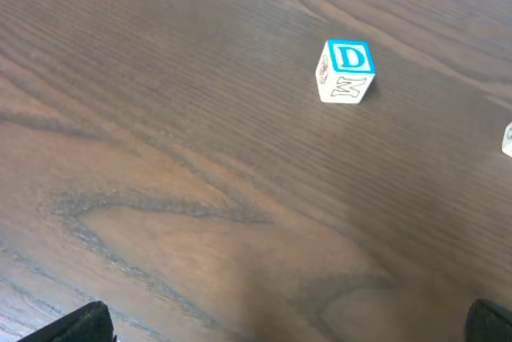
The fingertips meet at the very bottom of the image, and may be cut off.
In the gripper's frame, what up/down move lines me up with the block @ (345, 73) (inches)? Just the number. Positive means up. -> 1.8
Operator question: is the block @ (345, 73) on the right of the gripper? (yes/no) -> Yes
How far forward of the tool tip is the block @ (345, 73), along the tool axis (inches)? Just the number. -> 6.9
